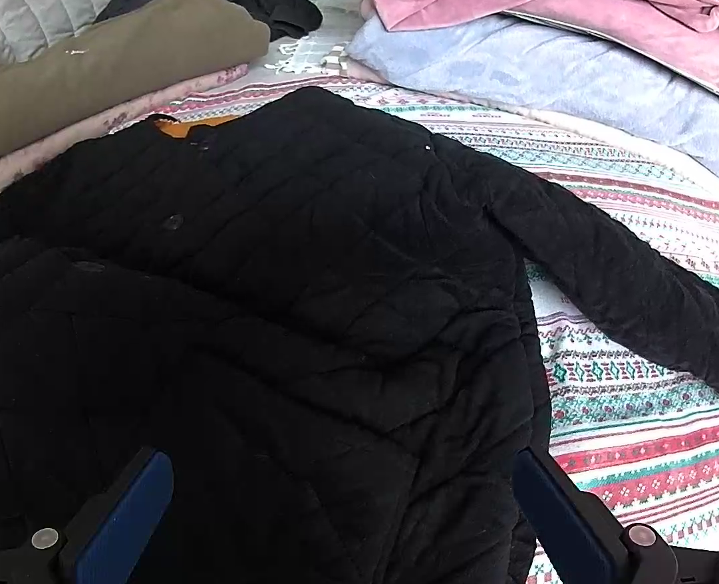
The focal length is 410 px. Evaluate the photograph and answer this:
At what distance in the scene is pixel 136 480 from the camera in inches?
3.30

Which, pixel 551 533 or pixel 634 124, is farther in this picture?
pixel 634 124

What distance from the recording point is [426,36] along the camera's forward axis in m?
0.470

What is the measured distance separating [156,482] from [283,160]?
0.311 m

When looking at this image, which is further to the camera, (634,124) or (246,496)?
(634,124)

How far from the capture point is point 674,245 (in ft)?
1.177

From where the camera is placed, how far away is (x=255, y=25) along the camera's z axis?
0.574 meters

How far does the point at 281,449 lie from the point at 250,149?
0.286 metres

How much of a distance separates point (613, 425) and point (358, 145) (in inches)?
11.99

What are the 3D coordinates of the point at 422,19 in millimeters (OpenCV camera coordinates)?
(86, -361, 448)

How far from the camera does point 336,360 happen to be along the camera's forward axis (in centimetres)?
23.8

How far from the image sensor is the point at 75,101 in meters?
0.464

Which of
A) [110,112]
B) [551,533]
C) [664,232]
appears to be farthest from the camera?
[110,112]

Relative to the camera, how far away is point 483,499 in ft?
0.632

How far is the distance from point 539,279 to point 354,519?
23.2cm

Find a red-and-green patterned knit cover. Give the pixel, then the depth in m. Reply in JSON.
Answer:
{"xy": [674, 417], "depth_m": 0.226}

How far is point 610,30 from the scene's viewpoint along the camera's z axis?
14.50 inches

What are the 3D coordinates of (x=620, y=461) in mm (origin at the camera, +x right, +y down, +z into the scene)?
(176, 108, 213)
